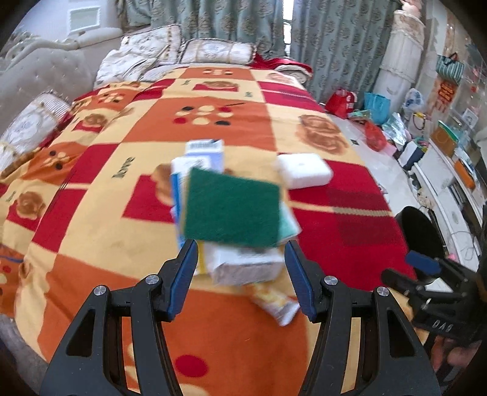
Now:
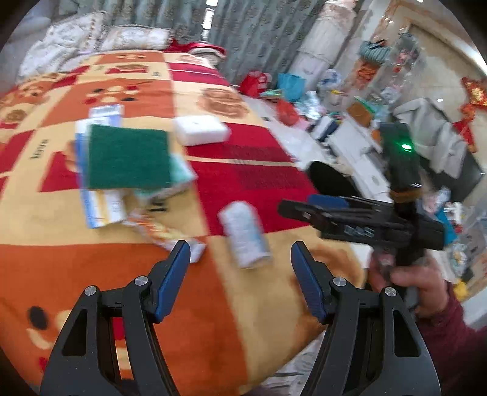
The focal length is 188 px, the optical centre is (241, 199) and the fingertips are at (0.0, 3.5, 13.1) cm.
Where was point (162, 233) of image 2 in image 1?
[263, 294]
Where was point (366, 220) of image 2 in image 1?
[451, 318]
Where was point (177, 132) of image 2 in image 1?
[280, 172]
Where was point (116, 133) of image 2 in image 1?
[223, 183]
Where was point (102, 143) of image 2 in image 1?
[207, 191]
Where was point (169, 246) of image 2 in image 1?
[268, 308]
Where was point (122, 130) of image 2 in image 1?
[230, 180]
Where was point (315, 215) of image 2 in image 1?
[413, 296]
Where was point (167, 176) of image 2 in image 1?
[275, 234]
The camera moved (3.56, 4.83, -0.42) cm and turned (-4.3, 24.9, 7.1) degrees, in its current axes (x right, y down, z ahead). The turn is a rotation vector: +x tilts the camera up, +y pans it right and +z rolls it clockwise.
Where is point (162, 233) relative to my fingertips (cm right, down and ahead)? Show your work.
Same point in image 1: (263, 294)
Lens distortion: too large to triangulate
Depth by eye ≈ 17.5 cm
Right of the camera ≈ -7.8 cm
Down from the camera ≈ 3.5 cm
Offset = (right, down, depth) − fingertips = (-7.8, 3.5, 17.5) − (0.0, 3.5, 13.1) = (-7.8, 0.0, 4.4) cm
Between the fingers? no
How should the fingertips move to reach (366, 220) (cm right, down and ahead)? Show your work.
Same point in image 1: (451, 318)
Lens distortion: too large to triangulate
Depth by eye ≈ 11.7 cm
Right of the camera ≈ 9.4 cm
Down from the camera ≈ 1.6 cm
Offset = (right, down, depth) − fingertips = (9.4, 1.6, 11.7) − (0.0, 3.5, 13.1) = (9.4, -1.9, -1.4) cm
Between the fingers? no
